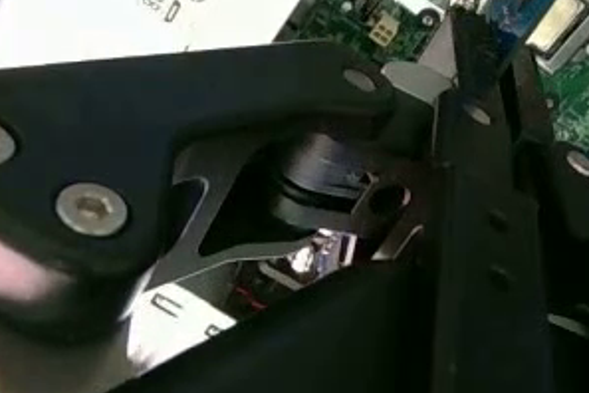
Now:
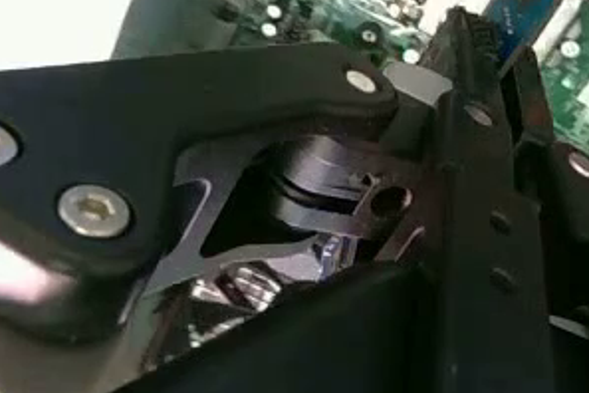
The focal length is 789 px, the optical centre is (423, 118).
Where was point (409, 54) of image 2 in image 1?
hidden
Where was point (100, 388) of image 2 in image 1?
on the gripper
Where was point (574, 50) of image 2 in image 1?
out of view
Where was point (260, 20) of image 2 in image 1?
out of view
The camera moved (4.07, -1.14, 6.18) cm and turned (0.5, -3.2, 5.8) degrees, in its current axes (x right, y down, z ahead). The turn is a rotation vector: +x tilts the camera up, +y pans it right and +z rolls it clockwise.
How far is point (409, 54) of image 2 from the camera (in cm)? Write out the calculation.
Same point in image 1: hidden, so can't triangulate
Estimated depth: about 31.8 cm
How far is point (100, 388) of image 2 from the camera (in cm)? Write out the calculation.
Same point in image 1: it moves with the camera, so can't triangulate
Estimated depth: about 7.2 cm
